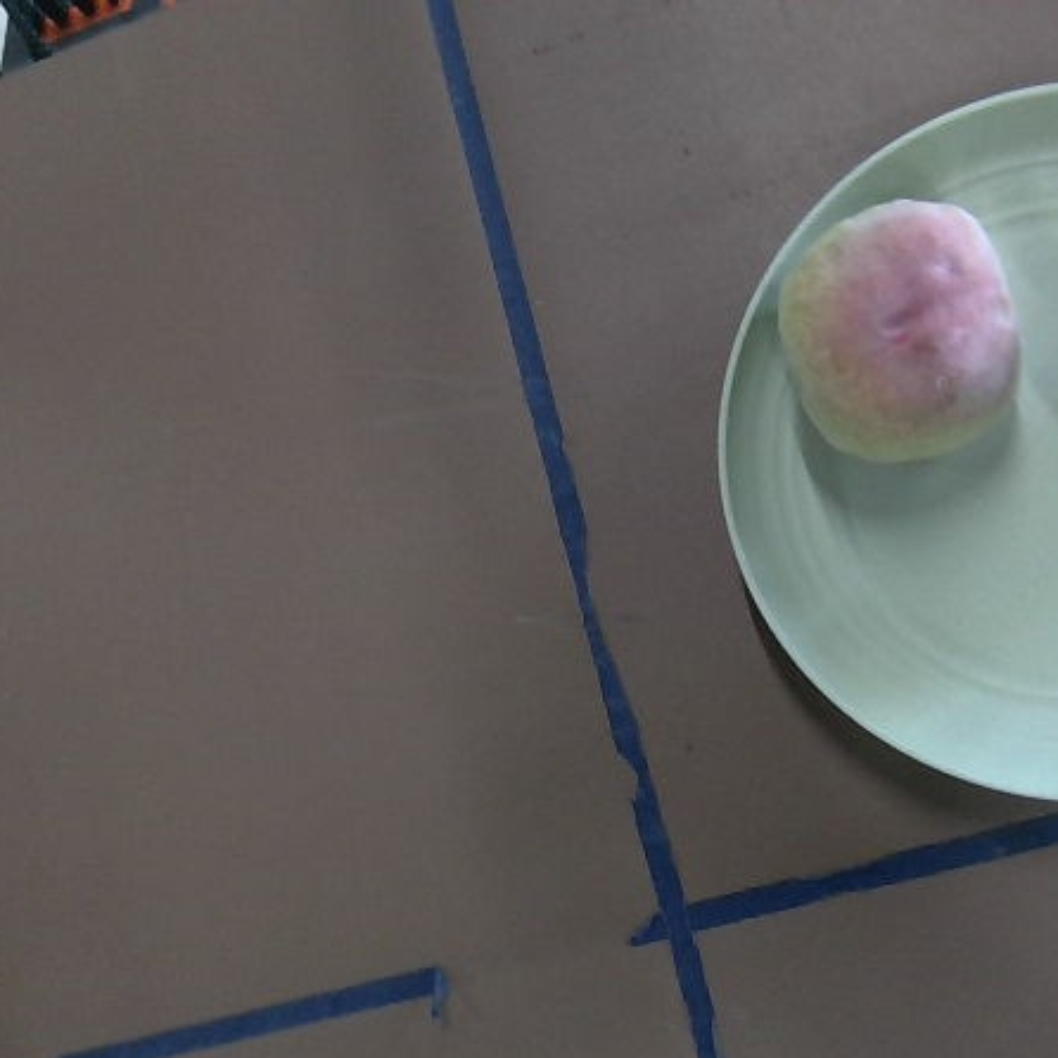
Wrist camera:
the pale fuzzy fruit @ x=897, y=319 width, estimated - 6.6 centimeters
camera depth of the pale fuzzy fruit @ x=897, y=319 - 31.1 centimeters
